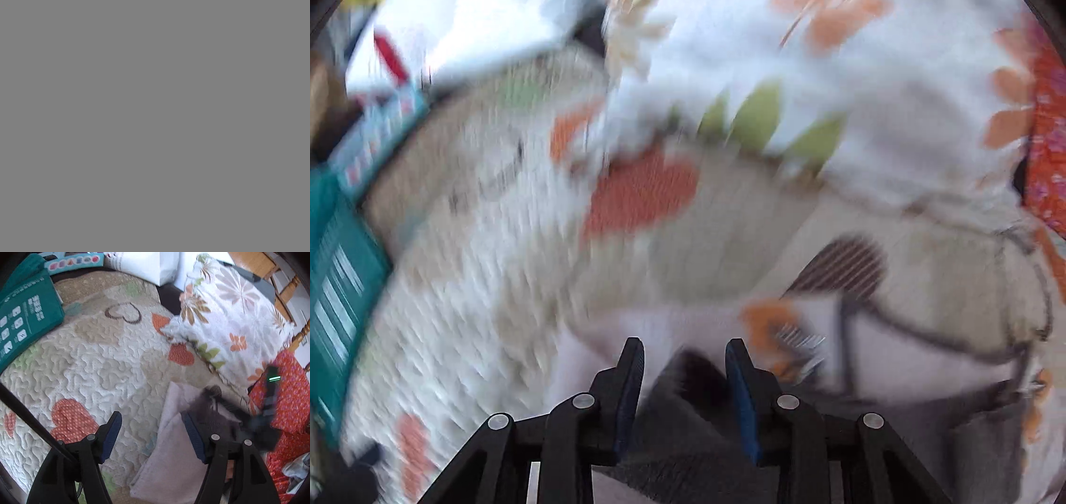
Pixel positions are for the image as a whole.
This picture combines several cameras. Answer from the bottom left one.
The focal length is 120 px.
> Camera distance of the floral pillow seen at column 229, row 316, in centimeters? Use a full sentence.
The floral pillow seen at column 229, row 316 is at a depth of 27.6 cm.
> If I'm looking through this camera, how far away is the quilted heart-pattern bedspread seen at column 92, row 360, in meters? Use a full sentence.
The quilted heart-pattern bedspread seen at column 92, row 360 sits 0.198 m from the camera.
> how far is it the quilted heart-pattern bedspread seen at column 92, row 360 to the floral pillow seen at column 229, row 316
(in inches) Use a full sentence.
distance from the quilted heart-pattern bedspread seen at column 92, row 360 to the floral pillow seen at column 229, row 316 is roughly 15.5 in
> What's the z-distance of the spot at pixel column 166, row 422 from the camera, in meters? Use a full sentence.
From the viewpoint of this photo, the spot at pixel column 166, row 422 is 0.208 m away.
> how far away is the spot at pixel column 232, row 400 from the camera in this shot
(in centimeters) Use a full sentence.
In camera coordinates, the spot at pixel column 232, row 400 has a depth of 34.4 cm.
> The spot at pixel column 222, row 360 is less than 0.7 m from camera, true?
Yes
